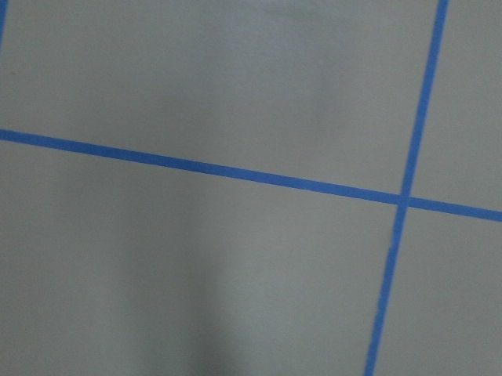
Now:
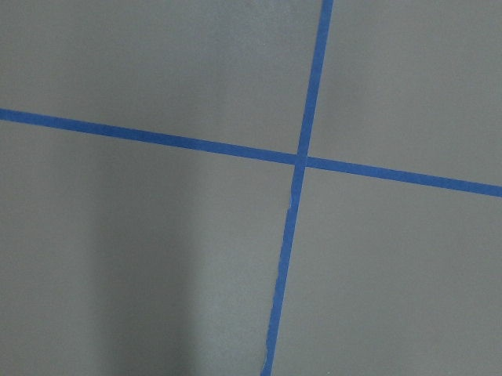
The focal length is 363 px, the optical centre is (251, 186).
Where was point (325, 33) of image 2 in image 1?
[430, 79]
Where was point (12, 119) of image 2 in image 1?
[128, 156]
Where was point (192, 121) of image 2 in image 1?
[301, 161]
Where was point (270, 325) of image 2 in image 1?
[368, 360]
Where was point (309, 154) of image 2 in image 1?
[411, 195]
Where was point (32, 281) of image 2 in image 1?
[141, 313]
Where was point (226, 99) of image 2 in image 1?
[334, 140]
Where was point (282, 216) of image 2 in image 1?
[384, 254]
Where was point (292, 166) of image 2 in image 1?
[396, 206]
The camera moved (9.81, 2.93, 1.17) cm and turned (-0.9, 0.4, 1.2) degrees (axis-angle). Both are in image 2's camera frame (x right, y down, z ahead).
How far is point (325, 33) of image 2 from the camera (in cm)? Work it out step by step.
Same point in image 1: (430, 79)
Lens distortion: small
With the camera's turn undone = (430, 79) rotated by (0.9, -0.4, -1.2) degrees = (425, 69)
Disparity in x = 425 - 325 = 100 px
Pixels from centre = 425 - 251 = 174 px
Depth = (focal length × move right - pixels from centre × move ahead) / disparity = (363 × 9.81 - 174 × 1.17) / 100 = (3561.03 - 203.58) / 100 = 3357.45 / 100 = 33.6 cm
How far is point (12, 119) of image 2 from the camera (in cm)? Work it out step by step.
Same point in image 1: (128, 156)
Lens distortion: small
With the camera's turn undone = (128, 156) rotated by (0.9, -0.4, -1.2) degrees = (124, 153)
Disparity in x = 124 - 12 = 112 px
Pixels from centre = 124 - 251 = -127 px
Depth = (focal length × move right - pixels from centre × move ahead) / disparity = (363 × 9.81 - (-127) × 1.17) / 112 = (3561.03 - (-148.59)) / 112 = 3709.62 / 112 = 33.1 cm
